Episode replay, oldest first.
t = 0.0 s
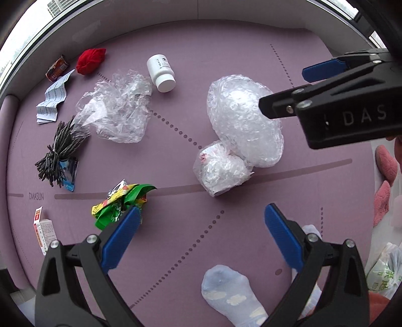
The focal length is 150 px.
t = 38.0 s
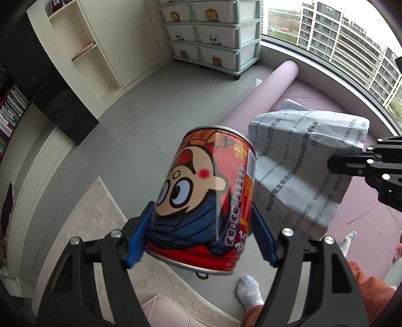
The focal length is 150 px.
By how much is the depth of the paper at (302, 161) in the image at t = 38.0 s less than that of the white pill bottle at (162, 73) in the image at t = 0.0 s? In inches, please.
3.5 inches.
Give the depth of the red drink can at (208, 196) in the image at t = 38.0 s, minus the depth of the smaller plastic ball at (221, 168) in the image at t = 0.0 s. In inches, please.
-4.5 inches.
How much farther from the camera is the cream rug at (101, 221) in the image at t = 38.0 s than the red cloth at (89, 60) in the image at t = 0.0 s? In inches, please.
14.6 inches.
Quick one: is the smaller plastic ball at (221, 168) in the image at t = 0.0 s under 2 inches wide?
No.
